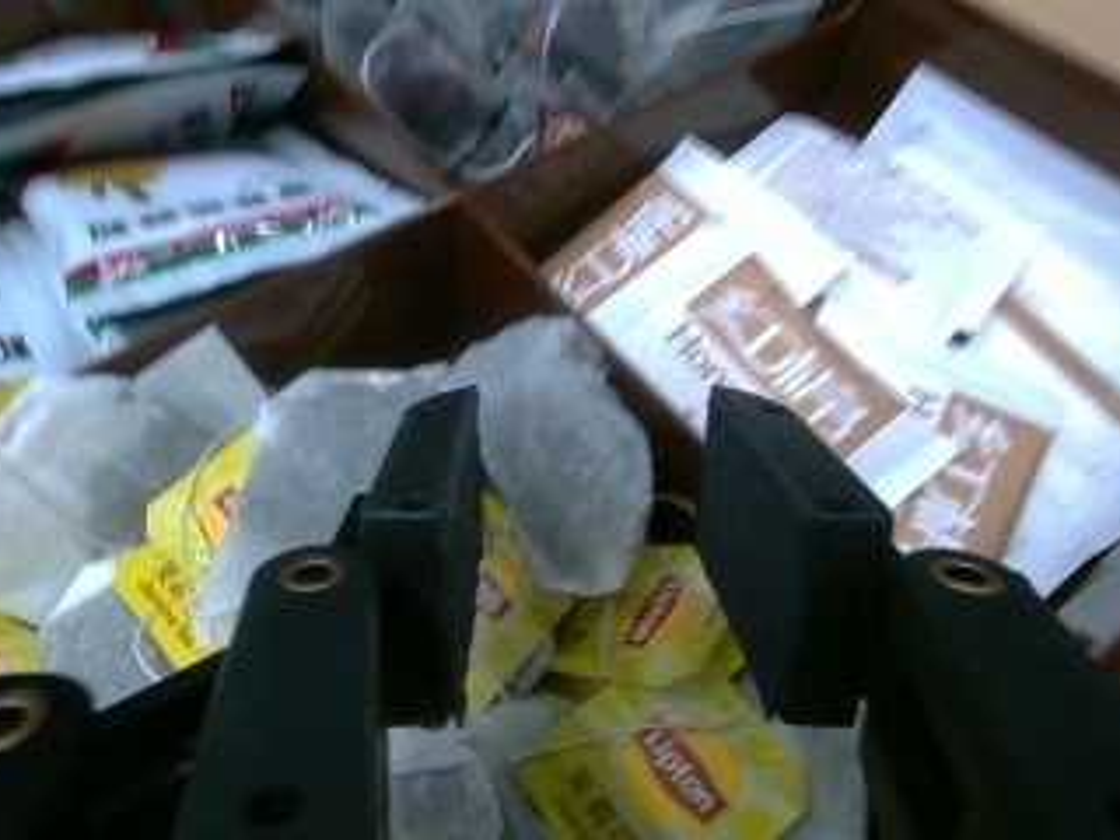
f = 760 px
Q1. Check this for me: is the tea bag near x=565, y=456 wider than 0.5 in?
A1. Yes.

Q2. For reaching the box near x=421, y=288, does the tea bag near x=565, y=456 go up or down in the picture?
A2. Up.

